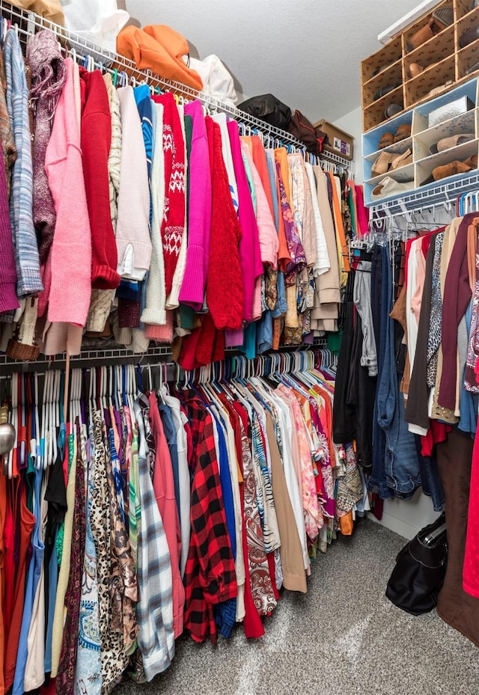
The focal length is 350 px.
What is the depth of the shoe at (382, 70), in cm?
180.5
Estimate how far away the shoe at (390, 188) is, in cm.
176.0
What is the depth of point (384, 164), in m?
1.785
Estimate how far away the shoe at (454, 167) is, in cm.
149.9
